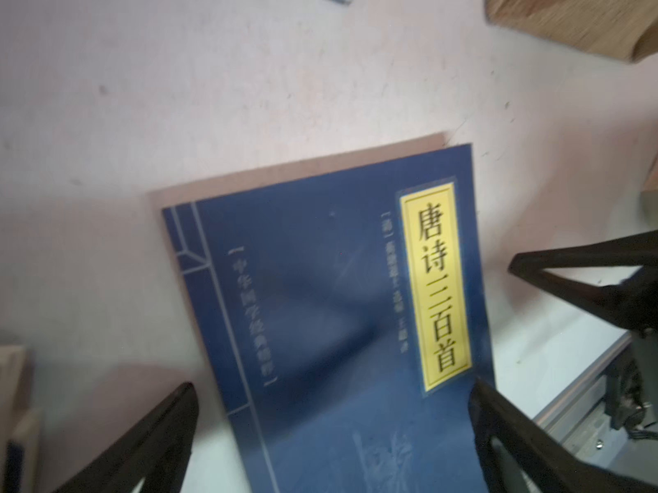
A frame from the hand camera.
Prompt: Is it the case that pixel (x=108, y=229) lies farther from the camera than pixel (x=346, y=357)?
Response: No

Prompt: Judging by depth only, is pixel (x=489, y=339) nearer to the viewer than the book near (x=340, y=320)?
Response: No

Prompt: In the actual world, the book near (x=340, y=320) is how far from pixel (x=108, y=229) (inches)?
Response: 3.4 inches

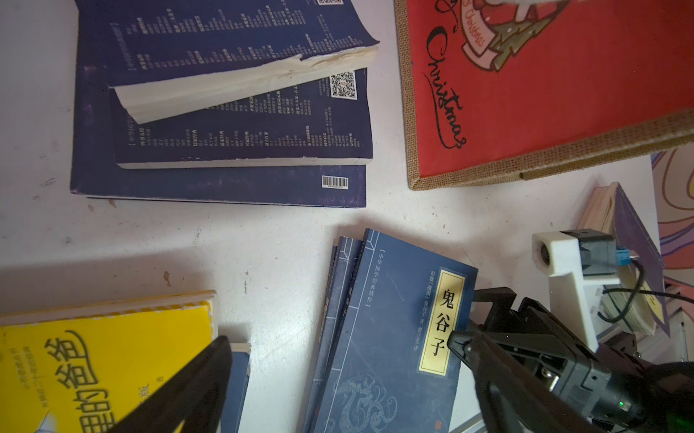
Prompt: Is it the case that the yellow book near (x=93, y=355) lies farther from the camera than pixel (x=137, y=285)?
Response: No

Prompt: Judging by depth only, is the canvas bag near (x=544, y=93) nearer to the viewer than pixel (x=261, y=362)?
Response: Yes

Prompt: In the actual world, pixel (x=344, y=170) is how far from the canvas bag near (x=544, y=93) (inches)?
Response: 6.0 inches

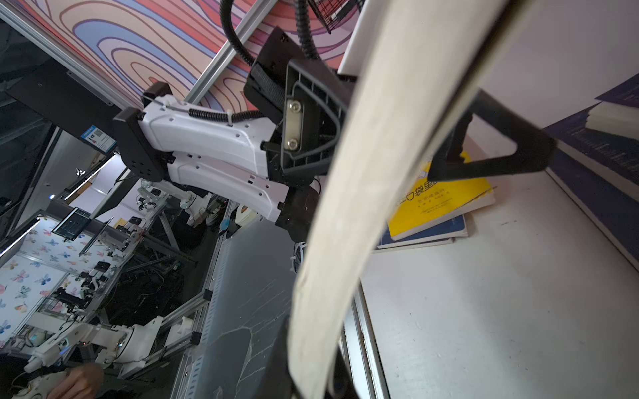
Prompt: Is it the case that pixel (x=492, y=196) lies farther from the camera than pixel (x=258, y=361)?
Response: No

Prompt: Judging by depth only, is pixel (x=160, y=133) nearer to the viewer than pixel (x=218, y=49)?
Response: Yes

Prompt: In the actual world, the yellow book near (x=443, y=200) is how far from pixel (x=43, y=82) (inches)?
Response: 37.4 inches

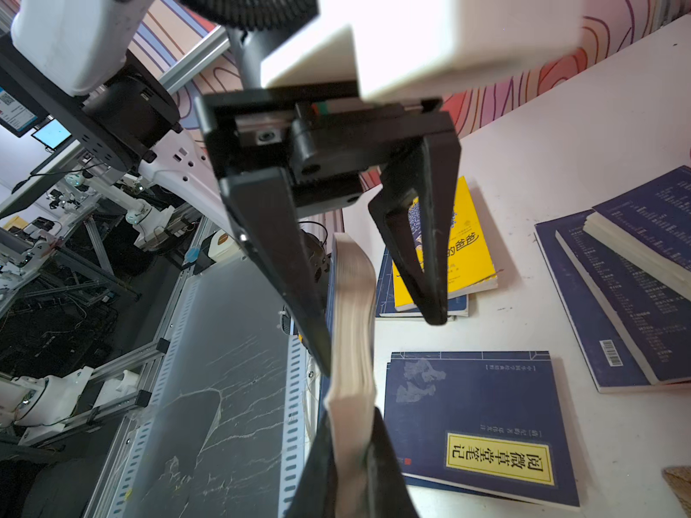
Prompt: Is it the case that pixel (x=686, y=429) lies farther from the camera than pixel (x=174, y=48)?
Response: No

Prompt: Judging by depth only, is pixel (x=667, y=494) nearer to the viewer than pixel (x=629, y=295)?
Response: Yes

Prompt: In the actual world, pixel (x=667, y=494) is how far from pixel (x=629, y=295) (inches)?
Response: 6.3 inches

